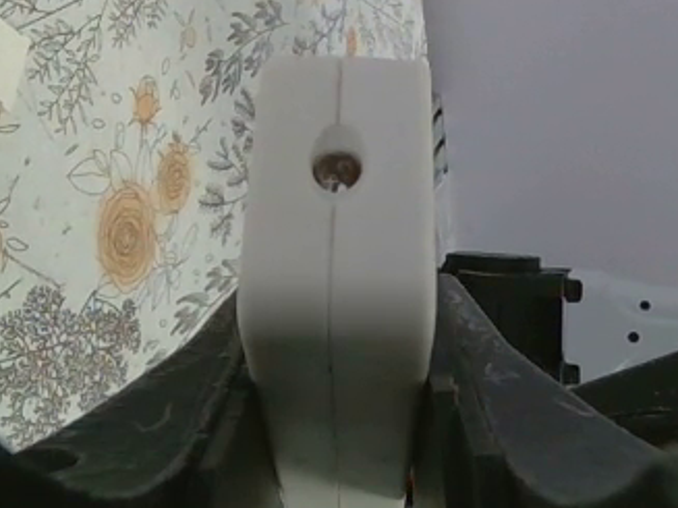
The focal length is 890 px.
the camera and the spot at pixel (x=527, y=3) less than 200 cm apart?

Yep

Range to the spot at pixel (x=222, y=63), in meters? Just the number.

0.424

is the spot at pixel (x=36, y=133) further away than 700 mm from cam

Nope

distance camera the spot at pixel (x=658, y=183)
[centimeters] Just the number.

80.0

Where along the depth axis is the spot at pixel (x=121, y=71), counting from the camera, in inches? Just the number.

13.6

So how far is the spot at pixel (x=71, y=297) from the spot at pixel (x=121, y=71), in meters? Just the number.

0.090

